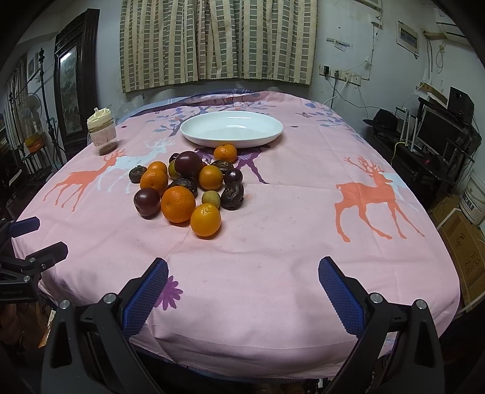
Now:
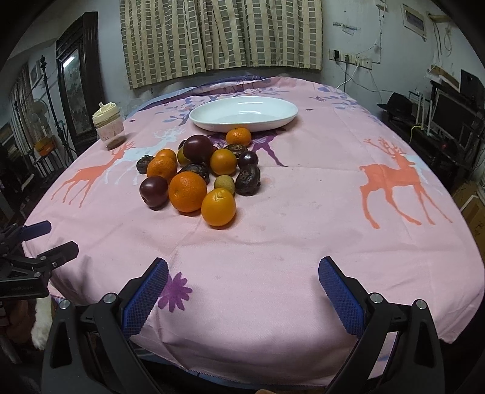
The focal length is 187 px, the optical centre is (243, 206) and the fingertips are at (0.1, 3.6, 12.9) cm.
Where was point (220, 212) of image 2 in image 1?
[207, 224]
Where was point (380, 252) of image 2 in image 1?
[349, 262]
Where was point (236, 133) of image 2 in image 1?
[223, 150]
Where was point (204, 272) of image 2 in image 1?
[193, 276]
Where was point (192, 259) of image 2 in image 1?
[182, 265]
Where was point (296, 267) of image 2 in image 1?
[273, 275]
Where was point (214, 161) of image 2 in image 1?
[202, 177]
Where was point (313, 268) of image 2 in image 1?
[287, 276]
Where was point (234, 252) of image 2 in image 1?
[219, 260]
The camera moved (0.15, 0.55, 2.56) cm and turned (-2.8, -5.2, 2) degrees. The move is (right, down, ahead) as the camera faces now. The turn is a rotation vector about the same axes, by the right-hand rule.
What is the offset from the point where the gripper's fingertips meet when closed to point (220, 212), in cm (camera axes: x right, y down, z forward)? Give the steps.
Match in image 1: (207, 224)
Lens distortion: small
With the camera's turn undone = (207, 224) rotated by (2.8, 5.2, -2) degrees = (225, 216)
Parallax in x = 225 − 220 = 5 px, too small to triangulate
Estimated depth ≈ 17.7 cm
Right of the camera = (x − centre x) × depth ÷ focal length = (220 − 243) × 17.7 ÷ 187 = -2.2 cm
Down from the camera = (y − centre y) × depth ÷ focal length = (212 − 206) × 17.7 ÷ 187 = 0.6 cm
From the fingertips = (right, down, depth) − fingertips = (-2.2, 0.6, 17.7) − (0.1, 3.6, 12.9) = (-2.3, -3.0, 4.8) cm
Between the fingers? no
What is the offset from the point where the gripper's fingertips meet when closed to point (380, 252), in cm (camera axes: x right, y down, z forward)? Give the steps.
Match in image 1: (349, 262)
Lens distortion: too large to triangulate
Estimated depth ≈ 14.1 cm
Right of the camera ≈ 13.3 cm
Down from the camera ≈ 4.4 cm
From the fingertips = (right, down, depth) − fingertips = (13.3, 4.4, 14.1) − (0.1, 3.6, 12.9) = (13.2, 0.8, 1.2) cm
Between the fingers? no
